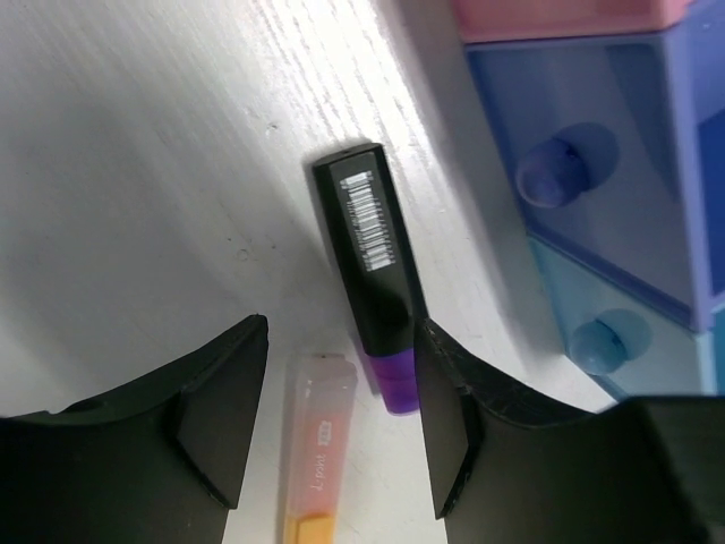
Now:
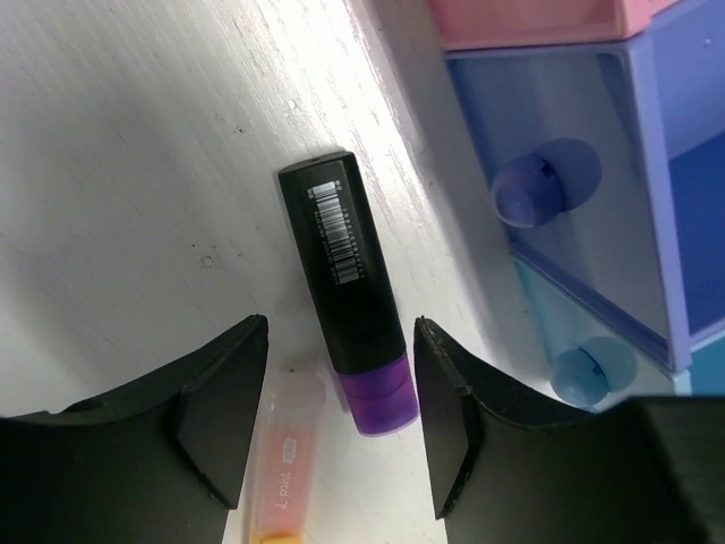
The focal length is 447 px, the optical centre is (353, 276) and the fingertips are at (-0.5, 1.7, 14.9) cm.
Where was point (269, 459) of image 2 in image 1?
[304, 442]
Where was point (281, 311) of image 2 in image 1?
[314, 298]
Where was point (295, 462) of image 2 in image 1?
[330, 444]
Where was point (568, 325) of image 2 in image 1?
[585, 300]
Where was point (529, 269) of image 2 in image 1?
[546, 248]
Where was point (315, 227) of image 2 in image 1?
[348, 216]
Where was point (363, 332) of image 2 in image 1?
[391, 316]
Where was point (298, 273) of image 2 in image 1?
[331, 261]
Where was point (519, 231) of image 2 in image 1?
[539, 212]
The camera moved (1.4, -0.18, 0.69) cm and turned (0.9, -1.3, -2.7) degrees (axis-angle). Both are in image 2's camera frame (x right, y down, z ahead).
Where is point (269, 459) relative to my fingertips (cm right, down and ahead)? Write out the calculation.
In image 1: (304, 442)
Lens distortion: small
With the camera's turn undone = (304, 442) rotated by (-0.9, 1.3, 2.7) degrees = (306, 447)
Shift in x = 306 - 269 = 37 px
Pixels from centre = 306 - 353 = -47 px
Depth = (focal length * move right - pixels from centre * move ahead) / shift = (447 * 1.4 - (-47) * 0.69) / 37 = (625.8 - (-32.43)) / 37 = 658.23 / 37 = 17.8 cm
Right of the camera = (x - centre x) * depth / focal length = (269 - 353) * 17.8 / 447 = -3.3 cm
Down from the camera = (y - centre y) * depth / focal length = (459 - 276) * 17.8 / 447 = 7.3 cm
From the fingertips = (right, down, depth) - fingertips = (-3.3, 7.3, 17.8) - (-0.5, 1.7, 14.9) = (-2.8, 5.6, 2.9) cm
Between the fingers? no
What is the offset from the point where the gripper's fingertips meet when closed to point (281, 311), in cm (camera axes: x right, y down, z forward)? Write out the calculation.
In image 1: (314, 298)
Lens distortion: small
With the camera's turn undone = (314, 298) rotated by (-0.9, 1.3, 2.7) degrees = (323, 303)
Shift in x = 323 - 281 = 42 px
Pixels from centre = 323 - 353 = -30 px
Depth = (focal length * move right - pixels from centre * move ahead) / shift = (447 * 1.4 - (-30) * 0.69) / 42 = (625.8 - (-20.7)) / 42 = 646.5 / 42 = 15.4 cm
Right of the camera = (x - centre x) * depth / focal length = (281 - 353) * 15.4 / 447 = -2.5 cm
Down from the camera = (y - centre y) * depth / focal length = (311 - 276) * 15.4 / 447 = 1.2 cm
From the fingertips = (right, down, depth) - fingertips = (-2.5, 1.2, 15.4) - (-0.5, 1.7, 14.9) = (-2.0, -0.5, 0.5) cm
Between the fingers? maybe
